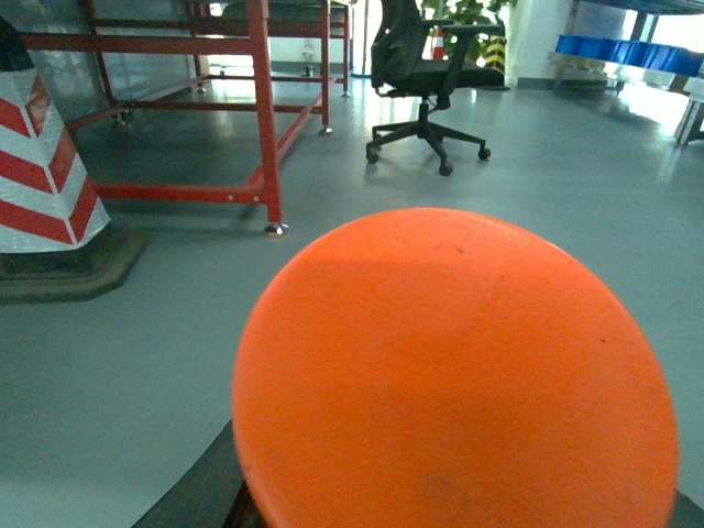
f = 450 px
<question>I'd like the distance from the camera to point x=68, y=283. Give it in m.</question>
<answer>1.139 m.</answer>
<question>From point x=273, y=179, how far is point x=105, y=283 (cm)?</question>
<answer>55.0 cm.</answer>
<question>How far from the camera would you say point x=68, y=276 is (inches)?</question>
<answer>45.6 in.</answer>
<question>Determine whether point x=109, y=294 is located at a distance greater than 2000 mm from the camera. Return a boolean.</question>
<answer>False</answer>
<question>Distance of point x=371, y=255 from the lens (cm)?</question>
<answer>7.8 cm.</answer>
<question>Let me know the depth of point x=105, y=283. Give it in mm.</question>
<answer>1156 mm.</answer>
